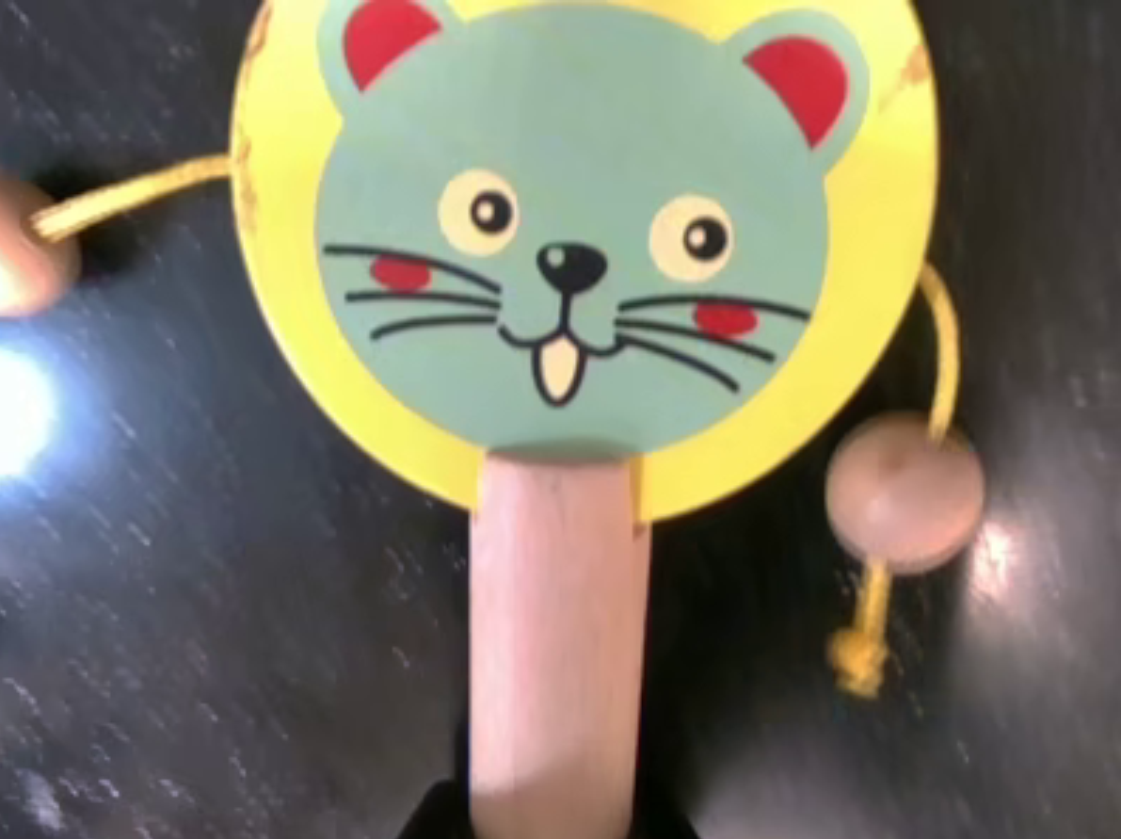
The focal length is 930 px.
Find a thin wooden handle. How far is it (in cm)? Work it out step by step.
Location: (557, 535)
Opposite edges: (469, 736), (635, 739)
Size in the image = sqrt((635 - 469)^2 + (739 - 736)^2) = 166 px
Physical size ≈ 1.4 cm
Depth = focal length * physical size / size in the image = 930 * 1.4 / 166 = 7.8 cm
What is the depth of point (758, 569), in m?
0.084
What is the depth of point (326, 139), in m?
0.069
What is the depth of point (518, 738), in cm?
7.6
